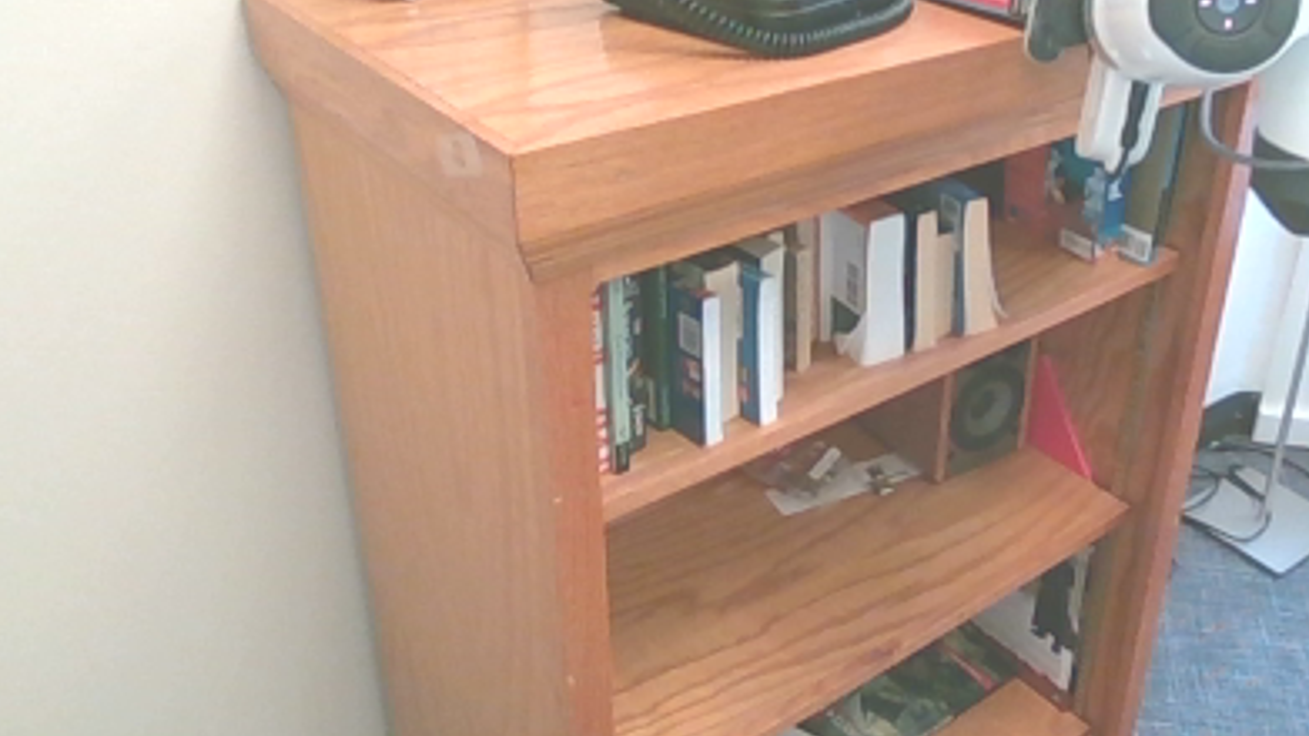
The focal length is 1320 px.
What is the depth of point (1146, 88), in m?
0.811
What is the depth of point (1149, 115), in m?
0.829
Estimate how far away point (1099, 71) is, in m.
0.860
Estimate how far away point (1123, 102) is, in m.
0.828
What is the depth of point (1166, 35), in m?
0.657
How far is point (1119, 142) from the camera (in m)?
0.818
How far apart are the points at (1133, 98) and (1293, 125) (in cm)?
12.8
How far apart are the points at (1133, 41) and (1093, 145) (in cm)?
15.7
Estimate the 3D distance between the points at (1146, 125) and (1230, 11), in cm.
18.9
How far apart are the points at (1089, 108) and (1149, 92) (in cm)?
5.2
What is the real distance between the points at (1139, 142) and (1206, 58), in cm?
18.3
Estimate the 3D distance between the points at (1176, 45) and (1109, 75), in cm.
17.2
